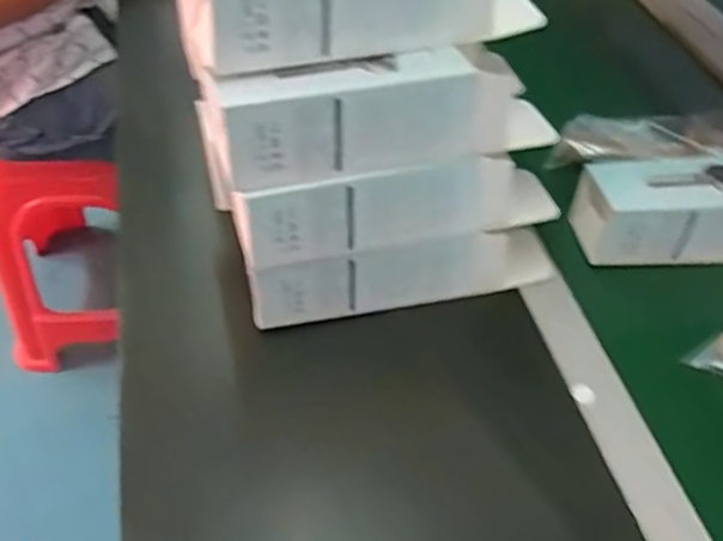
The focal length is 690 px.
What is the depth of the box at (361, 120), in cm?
44.4
